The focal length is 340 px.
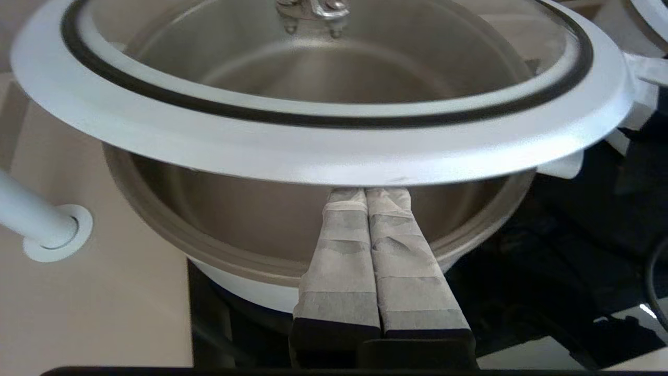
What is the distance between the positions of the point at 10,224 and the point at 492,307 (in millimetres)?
422

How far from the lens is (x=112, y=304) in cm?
28.9

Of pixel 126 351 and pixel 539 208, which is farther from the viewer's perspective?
pixel 539 208

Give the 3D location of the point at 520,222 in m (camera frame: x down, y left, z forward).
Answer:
(0.032, -0.202, 0.367)

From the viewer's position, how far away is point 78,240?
0.314 metres

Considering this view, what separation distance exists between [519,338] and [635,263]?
0.162m

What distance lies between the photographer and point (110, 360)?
261mm

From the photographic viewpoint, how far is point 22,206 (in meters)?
0.266

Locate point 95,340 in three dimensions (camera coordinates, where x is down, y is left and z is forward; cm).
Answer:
(12.0, 19.6, 27.4)

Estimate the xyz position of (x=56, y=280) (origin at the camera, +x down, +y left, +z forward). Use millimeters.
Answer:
(76, 246, 296)

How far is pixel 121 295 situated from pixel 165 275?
38mm

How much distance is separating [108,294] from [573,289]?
0.438m

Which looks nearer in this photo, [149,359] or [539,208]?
[149,359]

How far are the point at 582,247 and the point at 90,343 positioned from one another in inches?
18.74

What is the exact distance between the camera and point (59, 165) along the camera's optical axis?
1.174 ft

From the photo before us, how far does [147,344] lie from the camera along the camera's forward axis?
27.5 cm

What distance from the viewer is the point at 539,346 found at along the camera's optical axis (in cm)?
30.4

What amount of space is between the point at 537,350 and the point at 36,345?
0.424 meters

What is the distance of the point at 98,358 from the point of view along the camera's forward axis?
0.880ft

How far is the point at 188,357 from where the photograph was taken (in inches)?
10.64
